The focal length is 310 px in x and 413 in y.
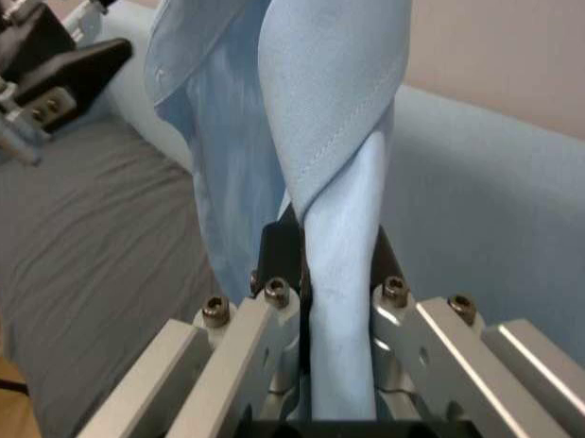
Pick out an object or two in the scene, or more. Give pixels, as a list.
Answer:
- blue cloth (337, 108)

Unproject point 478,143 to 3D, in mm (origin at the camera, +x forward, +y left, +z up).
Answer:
(497, -298, 90)

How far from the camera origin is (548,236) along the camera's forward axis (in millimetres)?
444

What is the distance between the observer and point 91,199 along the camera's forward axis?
38.45 inches

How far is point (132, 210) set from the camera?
924 mm

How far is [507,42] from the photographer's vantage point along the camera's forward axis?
0.49m

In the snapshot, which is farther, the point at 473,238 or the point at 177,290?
the point at 177,290

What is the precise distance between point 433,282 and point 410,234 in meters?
0.08

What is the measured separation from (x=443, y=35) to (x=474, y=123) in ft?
0.43

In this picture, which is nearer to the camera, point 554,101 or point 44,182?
point 554,101

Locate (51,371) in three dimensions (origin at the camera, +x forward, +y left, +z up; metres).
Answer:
(0.617, 0.495, -0.235)

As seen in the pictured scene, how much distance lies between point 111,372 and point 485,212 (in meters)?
0.71

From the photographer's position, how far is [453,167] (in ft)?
1.69

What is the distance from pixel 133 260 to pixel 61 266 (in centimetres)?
19.1

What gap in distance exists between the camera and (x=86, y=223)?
0.90 meters

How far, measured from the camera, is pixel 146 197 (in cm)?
96.7

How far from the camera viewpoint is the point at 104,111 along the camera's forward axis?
1.38 m

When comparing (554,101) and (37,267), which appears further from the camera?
(37,267)
